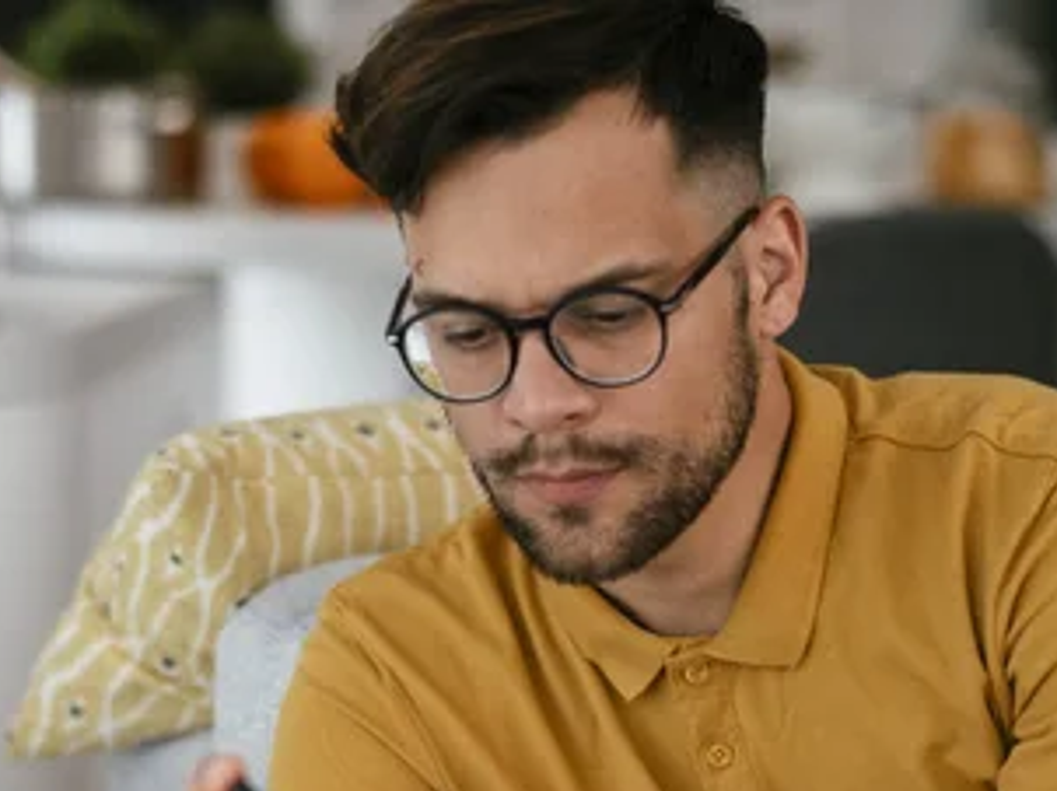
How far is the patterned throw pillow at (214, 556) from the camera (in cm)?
218.9
